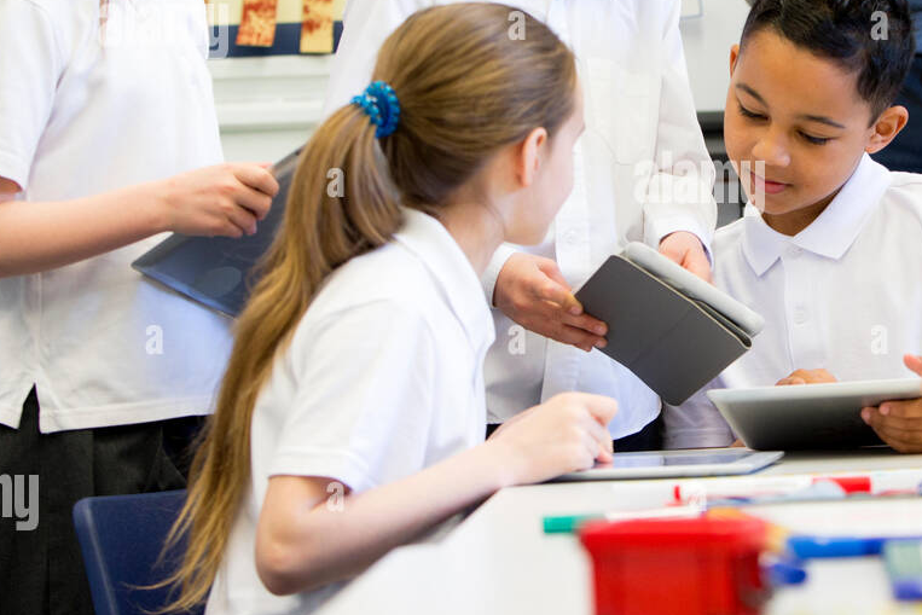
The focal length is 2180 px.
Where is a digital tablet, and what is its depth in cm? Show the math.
Location: (674, 464)
Edge pixels: (554, 479), (780, 457)
Size in the image = sqrt((780 - 554)**2 + (479 - 457)**2) = 227 px
Real size ~ 22.1 cm
Distance = focal length * real size / size in the image = 2180 * 22.1 / 227 = 212.2 cm
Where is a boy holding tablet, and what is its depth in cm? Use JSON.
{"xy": [868, 220], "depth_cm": 267.9}
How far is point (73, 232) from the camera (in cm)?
233.1
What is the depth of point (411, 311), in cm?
196.8
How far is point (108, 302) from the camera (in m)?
2.43
